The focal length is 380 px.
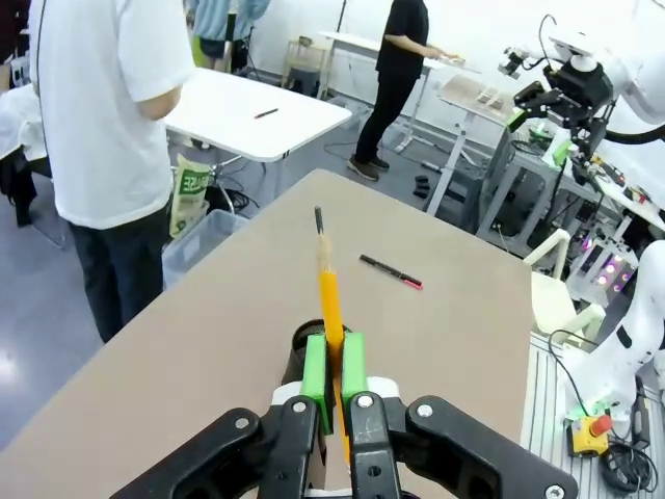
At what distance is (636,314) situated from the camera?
24.06 inches

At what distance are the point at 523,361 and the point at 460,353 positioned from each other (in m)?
0.135

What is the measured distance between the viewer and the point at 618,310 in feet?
8.114

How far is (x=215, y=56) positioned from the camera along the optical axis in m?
2.449

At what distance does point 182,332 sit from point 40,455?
280 mm

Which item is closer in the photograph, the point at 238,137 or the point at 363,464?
the point at 363,464

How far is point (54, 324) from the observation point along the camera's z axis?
1395 millimetres

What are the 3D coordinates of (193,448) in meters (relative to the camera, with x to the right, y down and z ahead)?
(-0.036, 0.049, 0.084)

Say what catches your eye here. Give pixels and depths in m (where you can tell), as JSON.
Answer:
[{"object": "pencil", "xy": [329, 297], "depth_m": 0.141}, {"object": "pen holder", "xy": [303, 337]}]

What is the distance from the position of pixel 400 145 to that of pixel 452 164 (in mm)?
1270

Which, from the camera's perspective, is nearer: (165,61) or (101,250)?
(165,61)

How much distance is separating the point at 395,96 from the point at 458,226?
41.06 inches

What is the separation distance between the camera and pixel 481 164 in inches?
134.72

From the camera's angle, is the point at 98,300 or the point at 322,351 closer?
the point at 322,351

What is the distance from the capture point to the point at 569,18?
2.590 metres

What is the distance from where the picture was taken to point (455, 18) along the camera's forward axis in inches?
123.05

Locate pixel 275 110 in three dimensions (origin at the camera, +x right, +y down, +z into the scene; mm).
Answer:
(-203, -504, 1236)

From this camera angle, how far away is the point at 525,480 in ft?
0.222
